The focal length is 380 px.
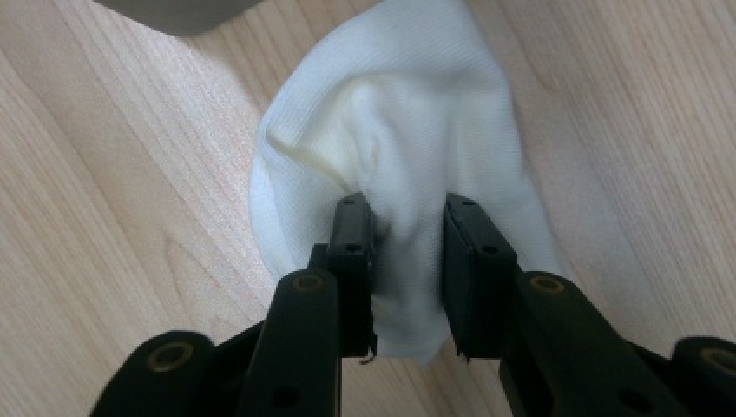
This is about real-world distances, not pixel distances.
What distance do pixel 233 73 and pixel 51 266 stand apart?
0.089 meters

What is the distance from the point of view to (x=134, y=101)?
0.385 feet

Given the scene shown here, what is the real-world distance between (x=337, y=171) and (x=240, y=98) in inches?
1.72

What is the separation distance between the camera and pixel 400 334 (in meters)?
0.102

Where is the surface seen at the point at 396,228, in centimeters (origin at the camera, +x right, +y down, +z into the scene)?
(0.7, 0.5, 9.5)

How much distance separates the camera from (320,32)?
4.07 inches

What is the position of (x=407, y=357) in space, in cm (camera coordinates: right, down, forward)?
(1.2, 4.5, 11.4)

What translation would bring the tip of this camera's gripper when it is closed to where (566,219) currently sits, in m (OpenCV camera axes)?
(0.054, -0.003, 0.006)

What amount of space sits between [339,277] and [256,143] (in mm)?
54

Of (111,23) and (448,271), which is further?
(111,23)

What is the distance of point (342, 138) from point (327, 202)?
1.7cm

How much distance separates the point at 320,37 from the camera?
0.326ft

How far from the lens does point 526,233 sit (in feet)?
0.321

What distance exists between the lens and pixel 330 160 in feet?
0.321

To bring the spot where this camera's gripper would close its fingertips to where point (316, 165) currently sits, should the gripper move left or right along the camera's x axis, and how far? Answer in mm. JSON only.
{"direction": "left", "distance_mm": 22}

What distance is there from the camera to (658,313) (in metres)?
0.122

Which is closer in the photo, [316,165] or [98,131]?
[316,165]

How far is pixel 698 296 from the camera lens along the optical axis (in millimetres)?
121

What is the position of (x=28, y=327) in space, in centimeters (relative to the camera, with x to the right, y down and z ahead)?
(-11.6, 4.1, 12.8)

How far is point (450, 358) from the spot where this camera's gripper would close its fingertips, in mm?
49

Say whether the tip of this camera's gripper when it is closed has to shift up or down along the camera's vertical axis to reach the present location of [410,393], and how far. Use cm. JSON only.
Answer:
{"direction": "down", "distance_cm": 5.7}

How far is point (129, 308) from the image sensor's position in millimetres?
127

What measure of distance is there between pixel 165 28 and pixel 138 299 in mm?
86

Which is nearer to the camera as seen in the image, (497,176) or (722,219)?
(497,176)

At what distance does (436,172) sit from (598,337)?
0.166 ft
